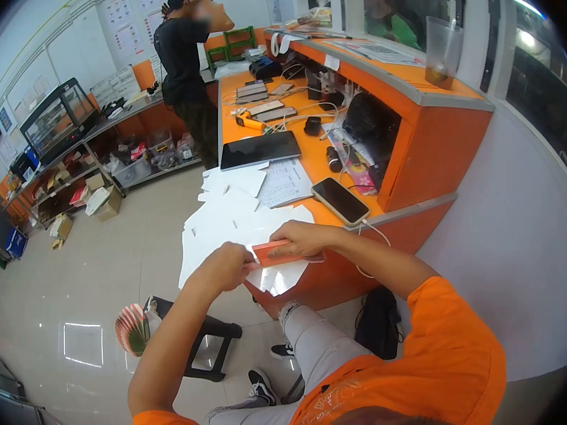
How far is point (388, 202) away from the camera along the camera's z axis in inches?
19.05

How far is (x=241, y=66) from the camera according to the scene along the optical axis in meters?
1.417

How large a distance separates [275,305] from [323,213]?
0.467m

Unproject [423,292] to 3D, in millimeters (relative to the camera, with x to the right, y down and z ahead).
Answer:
(243, 136, 298)

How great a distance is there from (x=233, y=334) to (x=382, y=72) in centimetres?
125.3

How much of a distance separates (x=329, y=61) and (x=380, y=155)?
31.1 centimetres

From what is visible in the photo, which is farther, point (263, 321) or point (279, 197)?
point (263, 321)

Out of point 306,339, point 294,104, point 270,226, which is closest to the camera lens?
point 270,226

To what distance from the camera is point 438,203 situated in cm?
54.0

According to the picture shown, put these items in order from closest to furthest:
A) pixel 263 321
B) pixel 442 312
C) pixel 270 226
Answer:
pixel 442 312 → pixel 270 226 → pixel 263 321

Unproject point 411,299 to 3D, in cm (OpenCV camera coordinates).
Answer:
(23.7, 15.8, 32.6)

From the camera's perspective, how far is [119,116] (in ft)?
4.832

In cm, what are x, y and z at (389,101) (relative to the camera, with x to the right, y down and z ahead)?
(21.5, -22.3, 35.6)

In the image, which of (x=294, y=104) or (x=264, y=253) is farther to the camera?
(x=294, y=104)

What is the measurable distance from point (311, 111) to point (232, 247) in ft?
2.322

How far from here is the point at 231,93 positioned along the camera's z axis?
1076 mm

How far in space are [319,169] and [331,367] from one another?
57.7 centimetres

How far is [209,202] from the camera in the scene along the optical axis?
0.562 meters

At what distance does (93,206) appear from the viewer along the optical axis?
1.489 m

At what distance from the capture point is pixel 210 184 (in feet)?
1.988

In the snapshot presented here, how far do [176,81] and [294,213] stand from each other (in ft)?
3.466

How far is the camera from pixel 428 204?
53.1 cm
